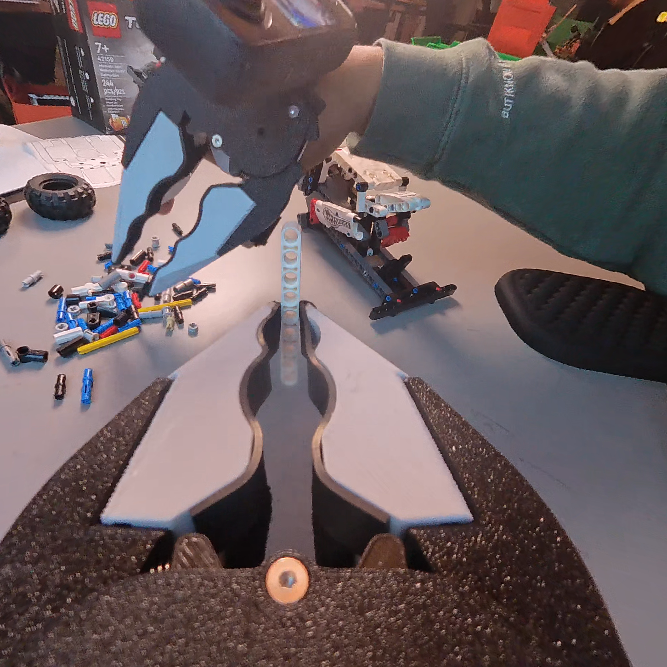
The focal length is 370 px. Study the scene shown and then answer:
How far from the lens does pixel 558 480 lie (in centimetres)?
24.4

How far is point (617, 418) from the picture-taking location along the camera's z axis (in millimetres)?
297

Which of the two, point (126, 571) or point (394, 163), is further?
point (394, 163)

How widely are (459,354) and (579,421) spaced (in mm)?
93

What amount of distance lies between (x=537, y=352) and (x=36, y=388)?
374 mm

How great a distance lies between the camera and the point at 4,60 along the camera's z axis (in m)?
1.538

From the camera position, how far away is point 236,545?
0.170m

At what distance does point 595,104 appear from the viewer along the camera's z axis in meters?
0.240

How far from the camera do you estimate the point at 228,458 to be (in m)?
0.072

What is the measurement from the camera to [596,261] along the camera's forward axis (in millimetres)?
295

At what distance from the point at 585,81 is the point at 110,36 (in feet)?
1.592

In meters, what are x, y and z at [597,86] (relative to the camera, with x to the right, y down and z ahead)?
(0.152, -0.144, 0.241)

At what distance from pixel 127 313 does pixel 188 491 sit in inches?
8.88

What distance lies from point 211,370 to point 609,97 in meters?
0.282

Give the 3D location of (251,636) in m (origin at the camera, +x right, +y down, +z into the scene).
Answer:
(-0.011, 0.038, 0.044)

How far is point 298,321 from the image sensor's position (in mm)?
143

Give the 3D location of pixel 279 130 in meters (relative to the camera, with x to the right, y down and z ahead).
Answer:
(-0.030, -0.104, 0.193)

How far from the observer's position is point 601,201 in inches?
10.29

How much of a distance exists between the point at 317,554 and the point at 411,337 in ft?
0.607
